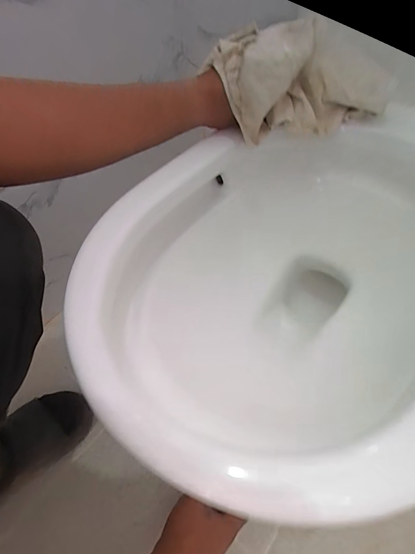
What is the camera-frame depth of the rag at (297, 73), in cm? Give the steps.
Opposite edges: (230, 106), (392, 78)
True size across the line of sight ≈ 17.7 cm
Size in the image = √((392 - 230)² + (106 - 78)²) = 164 px
Focal length ≈ 320 px
Depth = focal length × true size / size in the image = 320 × 17.7 / 164 = 34.5 cm
